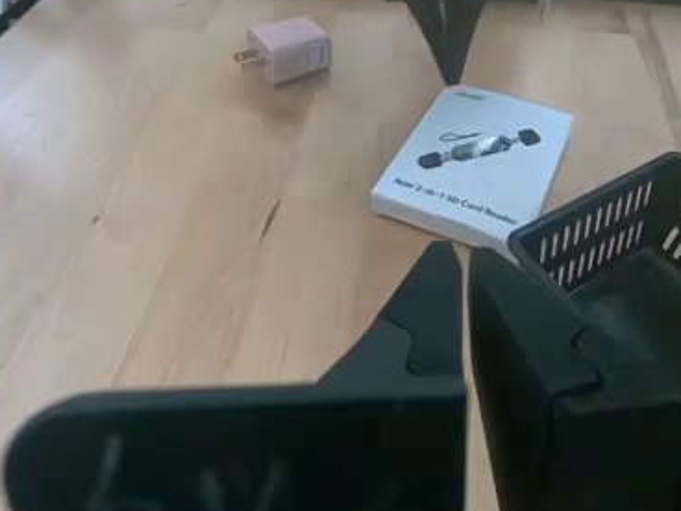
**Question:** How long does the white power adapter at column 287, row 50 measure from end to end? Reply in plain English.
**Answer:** It measures roughly 0.064 m.

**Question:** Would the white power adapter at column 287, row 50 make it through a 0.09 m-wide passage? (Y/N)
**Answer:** Y

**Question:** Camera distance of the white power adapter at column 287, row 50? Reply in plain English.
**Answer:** It's 0.390 m away.

